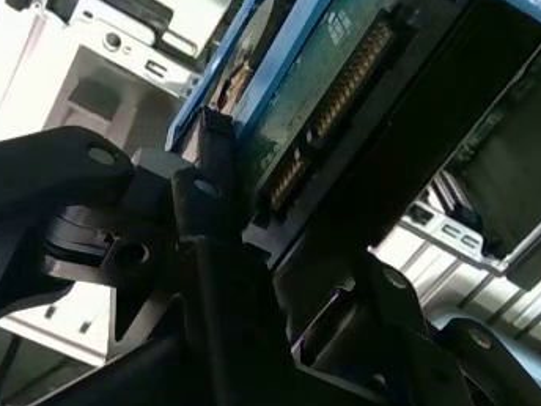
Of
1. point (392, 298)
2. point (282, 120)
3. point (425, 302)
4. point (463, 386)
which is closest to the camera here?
point (463, 386)

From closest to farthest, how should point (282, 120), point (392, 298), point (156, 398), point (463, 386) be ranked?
1. point (156, 398)
2. point (463, 386)
3. point (392, 298)
4. point (282, 120)

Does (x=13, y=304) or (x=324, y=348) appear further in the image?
(x=324, y=348)

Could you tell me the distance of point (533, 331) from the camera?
2.210 ft

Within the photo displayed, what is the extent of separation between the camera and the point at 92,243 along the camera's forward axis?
0.352 feet

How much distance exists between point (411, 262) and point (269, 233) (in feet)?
1.655

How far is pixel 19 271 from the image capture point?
98 millimetres

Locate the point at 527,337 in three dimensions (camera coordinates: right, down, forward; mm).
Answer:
(272, 143, 677)

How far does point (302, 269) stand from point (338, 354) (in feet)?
0.075

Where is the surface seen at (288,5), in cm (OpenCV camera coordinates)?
(0.5, -5.7, 18.1)

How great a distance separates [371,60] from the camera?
0.118 metres

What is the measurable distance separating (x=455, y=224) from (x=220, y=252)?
0.315m

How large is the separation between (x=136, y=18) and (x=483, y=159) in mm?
323

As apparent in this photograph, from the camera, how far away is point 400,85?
11.8 centimetres

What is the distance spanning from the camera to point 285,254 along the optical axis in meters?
0.134

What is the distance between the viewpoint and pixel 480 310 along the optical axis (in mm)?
655

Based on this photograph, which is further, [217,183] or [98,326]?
[98,326]

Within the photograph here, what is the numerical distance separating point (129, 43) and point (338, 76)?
8.91 inches

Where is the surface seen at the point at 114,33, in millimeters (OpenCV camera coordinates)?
(-82, -88, 321)

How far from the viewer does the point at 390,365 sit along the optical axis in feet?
0.329

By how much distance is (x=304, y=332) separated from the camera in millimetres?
131

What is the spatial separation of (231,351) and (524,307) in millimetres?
642

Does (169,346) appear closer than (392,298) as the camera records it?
Yes
